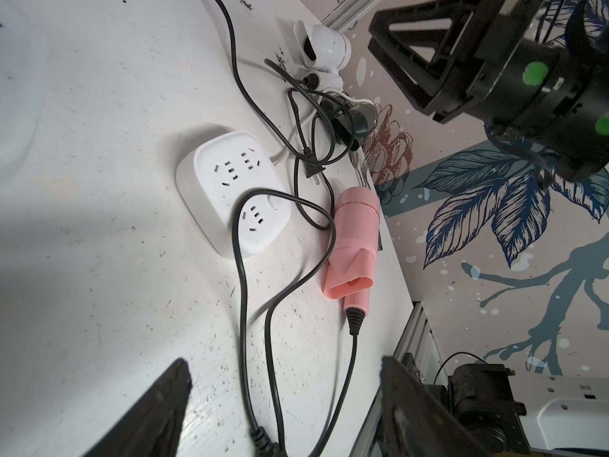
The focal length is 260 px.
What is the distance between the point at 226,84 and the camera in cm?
28.2

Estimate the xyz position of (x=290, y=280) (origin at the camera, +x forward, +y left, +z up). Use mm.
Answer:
(289, 17, -54)

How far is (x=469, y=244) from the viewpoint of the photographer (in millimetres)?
611

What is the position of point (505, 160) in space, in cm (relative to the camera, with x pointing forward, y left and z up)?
(54.9, -39.9, 12.8)

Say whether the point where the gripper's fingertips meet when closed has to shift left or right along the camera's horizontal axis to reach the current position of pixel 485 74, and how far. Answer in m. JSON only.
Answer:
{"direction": "right", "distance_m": 0.131}

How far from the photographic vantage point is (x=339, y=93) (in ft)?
1.632

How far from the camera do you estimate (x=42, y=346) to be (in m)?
0.116

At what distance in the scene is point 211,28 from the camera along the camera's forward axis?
0.287 m

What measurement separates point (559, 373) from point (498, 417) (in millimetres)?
390

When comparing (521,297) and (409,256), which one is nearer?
(521,297)

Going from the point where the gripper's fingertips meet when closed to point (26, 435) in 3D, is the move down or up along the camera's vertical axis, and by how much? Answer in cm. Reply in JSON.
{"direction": "down", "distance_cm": 3.8}

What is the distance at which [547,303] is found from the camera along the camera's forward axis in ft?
1.834

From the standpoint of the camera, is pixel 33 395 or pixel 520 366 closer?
pixel 33 395

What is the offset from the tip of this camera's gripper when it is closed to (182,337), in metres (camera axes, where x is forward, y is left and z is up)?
(0.078, 0.078, -0.022)

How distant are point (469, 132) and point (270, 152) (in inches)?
18.82

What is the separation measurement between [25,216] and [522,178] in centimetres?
71.2

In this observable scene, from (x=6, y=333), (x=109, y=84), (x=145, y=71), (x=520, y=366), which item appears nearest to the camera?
(x=6, y=333)

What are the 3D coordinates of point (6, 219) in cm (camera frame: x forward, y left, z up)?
(11.6, 15.0, 0.4)

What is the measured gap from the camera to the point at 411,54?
8.29 inches

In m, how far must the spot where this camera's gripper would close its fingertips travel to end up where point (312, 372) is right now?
0.207

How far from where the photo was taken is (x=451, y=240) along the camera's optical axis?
62.9 centimetres

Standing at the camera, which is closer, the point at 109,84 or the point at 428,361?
the point at 109,84

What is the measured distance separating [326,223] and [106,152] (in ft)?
0.931

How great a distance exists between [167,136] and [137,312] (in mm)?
131

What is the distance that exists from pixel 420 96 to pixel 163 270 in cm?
26.6

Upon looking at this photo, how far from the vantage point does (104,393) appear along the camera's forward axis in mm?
132

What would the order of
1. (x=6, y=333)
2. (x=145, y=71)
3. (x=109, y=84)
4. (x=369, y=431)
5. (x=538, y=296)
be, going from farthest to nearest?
(x=538, y=296) → (x=369, y=431) → (x=145, y=71) → (x=109, y=84) → (x=6, y=333)
